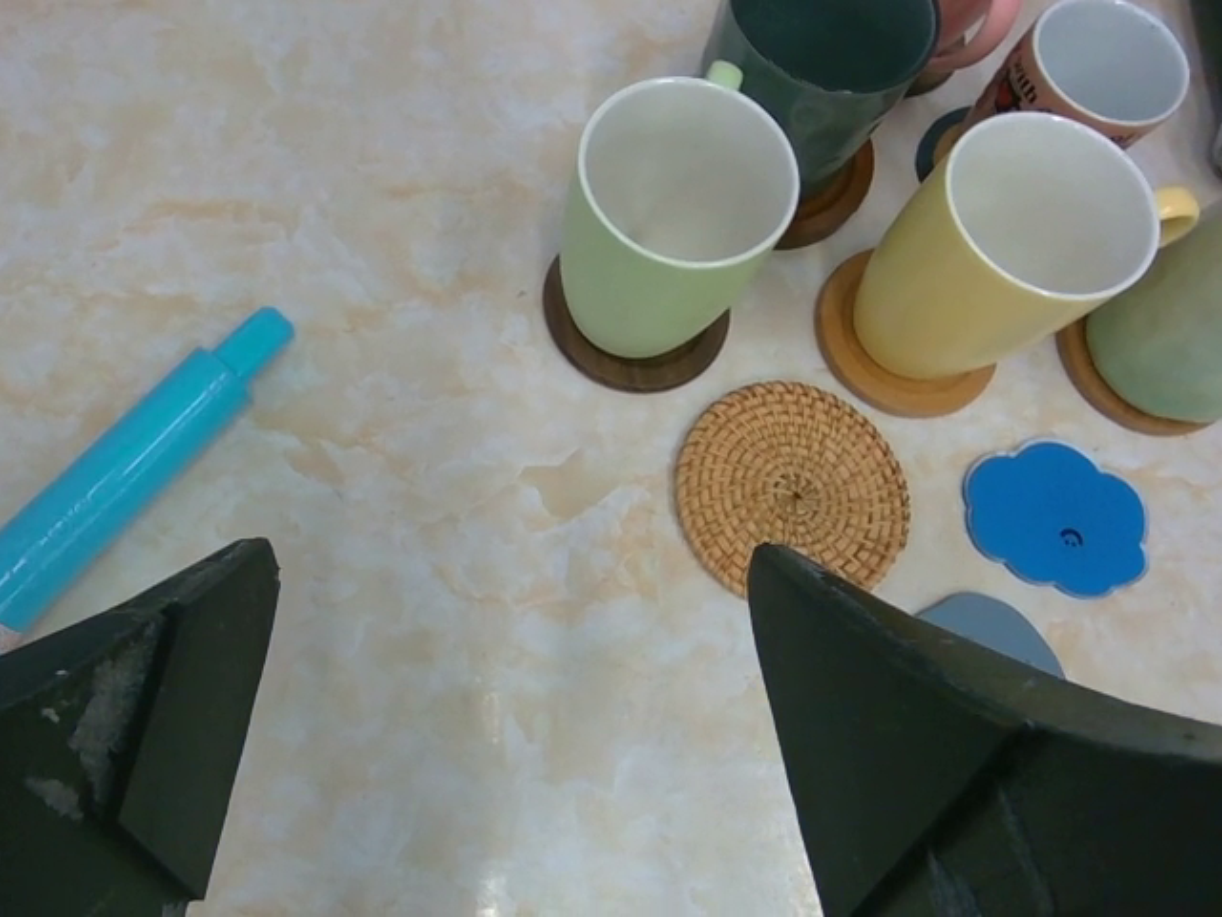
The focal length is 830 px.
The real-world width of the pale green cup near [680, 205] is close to 10.0 centimetres.
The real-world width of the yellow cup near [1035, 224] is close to 7.4 centimetres.
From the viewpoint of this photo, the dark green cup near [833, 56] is 37.9 centimetres away.
